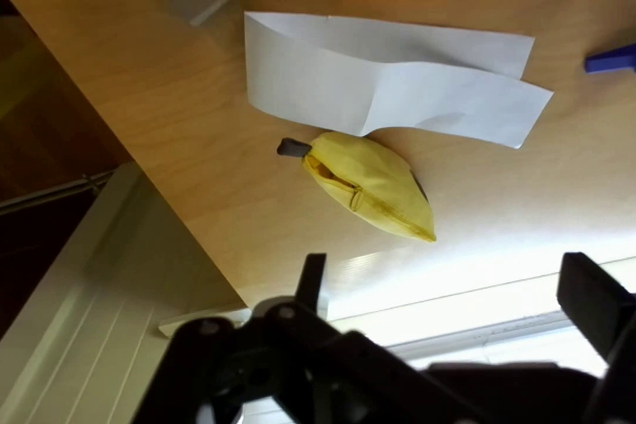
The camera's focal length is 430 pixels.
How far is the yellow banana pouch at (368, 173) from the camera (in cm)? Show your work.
True size ≈ 8.1 cm
Edge pixels: (346, 209), (385, 147)
Size in pixels = √((385 − 346)² + (209 − 147)²) = 73 px
Depth = focal length × true size ÷ size in pixels = 430 × 8.1 ÷ 73 = 47.7 cm
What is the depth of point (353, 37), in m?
0.408
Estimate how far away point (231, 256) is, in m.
0.602
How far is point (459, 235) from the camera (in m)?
0.602
